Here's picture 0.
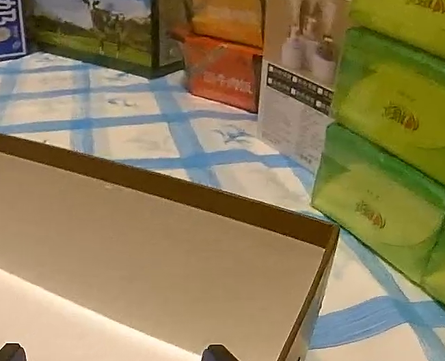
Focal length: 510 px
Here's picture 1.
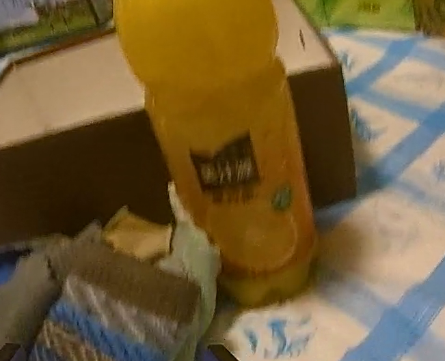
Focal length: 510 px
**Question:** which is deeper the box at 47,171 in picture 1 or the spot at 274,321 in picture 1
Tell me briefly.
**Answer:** The box at 47,171 in picture 1, by depth.

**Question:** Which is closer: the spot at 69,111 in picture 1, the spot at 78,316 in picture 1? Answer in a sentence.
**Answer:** The spot at 78,316 in picture 1 is closer to the camera.

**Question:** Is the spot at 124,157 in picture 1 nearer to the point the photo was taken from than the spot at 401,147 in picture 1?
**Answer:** Yes.

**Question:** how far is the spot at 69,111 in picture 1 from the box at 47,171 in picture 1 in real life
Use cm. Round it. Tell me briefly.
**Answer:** Straight line: 26 cm.

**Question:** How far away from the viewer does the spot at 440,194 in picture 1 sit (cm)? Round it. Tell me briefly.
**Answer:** Roughly 39 cm.

